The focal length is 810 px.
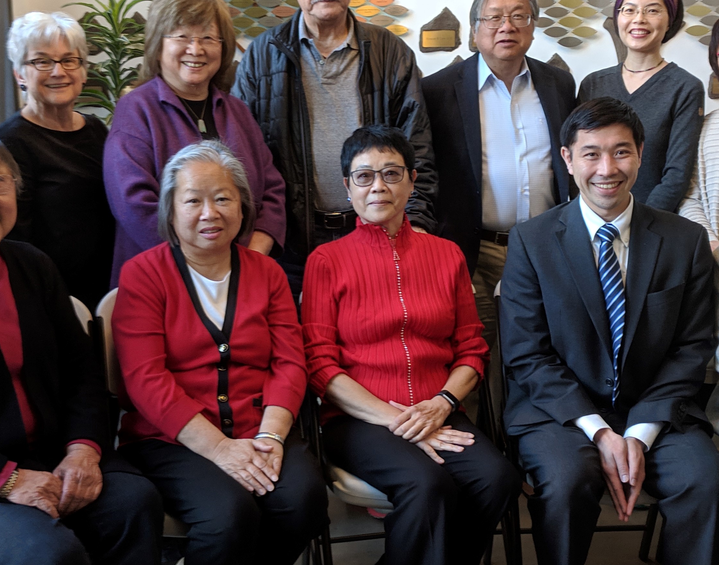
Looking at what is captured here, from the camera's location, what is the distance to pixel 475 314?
7.90ft

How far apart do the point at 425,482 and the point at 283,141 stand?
1255 mm

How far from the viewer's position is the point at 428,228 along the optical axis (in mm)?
2655

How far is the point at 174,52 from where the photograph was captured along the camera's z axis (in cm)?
245

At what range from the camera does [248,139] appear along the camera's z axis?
2.55 metres

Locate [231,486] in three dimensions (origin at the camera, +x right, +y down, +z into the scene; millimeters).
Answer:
(-310, 496, 1963)

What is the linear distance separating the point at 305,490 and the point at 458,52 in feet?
9.30

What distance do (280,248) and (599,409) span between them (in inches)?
44.0

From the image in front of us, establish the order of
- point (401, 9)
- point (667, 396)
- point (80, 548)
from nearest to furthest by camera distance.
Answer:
1. point (80, 548)
2. point (667, 396)
3. point (401, 9)

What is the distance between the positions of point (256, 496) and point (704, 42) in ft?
11.4

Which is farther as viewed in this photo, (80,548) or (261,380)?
(261,380)

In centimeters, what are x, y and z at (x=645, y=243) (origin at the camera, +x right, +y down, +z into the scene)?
(79, -11, 220)

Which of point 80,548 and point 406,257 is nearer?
point 80,548

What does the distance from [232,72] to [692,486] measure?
184 centimetres

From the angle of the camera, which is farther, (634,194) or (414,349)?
(634,194)

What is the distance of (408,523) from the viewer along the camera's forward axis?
2.00 m

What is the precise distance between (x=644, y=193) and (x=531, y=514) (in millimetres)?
1243

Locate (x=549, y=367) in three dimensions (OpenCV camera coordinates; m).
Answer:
(0.52, 0.23, 2.21)

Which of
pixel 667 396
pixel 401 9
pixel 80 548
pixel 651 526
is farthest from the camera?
pixel 401 9

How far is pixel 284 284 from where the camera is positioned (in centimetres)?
230

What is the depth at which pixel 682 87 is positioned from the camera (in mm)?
2642

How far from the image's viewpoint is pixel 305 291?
7.69 feet

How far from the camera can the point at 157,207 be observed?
2.34 m
